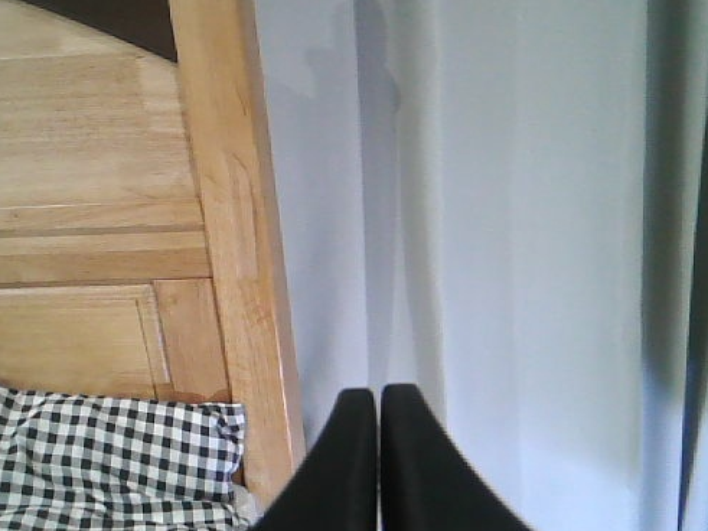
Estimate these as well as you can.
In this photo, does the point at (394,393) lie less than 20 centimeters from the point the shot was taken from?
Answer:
yes
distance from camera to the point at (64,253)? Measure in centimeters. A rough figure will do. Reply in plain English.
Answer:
The distance between the lens and the point at (64,253) is 72 centimeters.
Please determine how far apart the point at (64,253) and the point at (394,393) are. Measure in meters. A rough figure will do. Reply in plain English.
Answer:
The point at (64,253) and the point at (394,393) are 0.67 meters apart.
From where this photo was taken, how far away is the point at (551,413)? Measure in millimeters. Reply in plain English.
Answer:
From the lens, the point at (551,413) is about 821 millimeters away.
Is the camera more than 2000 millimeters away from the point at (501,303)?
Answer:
no
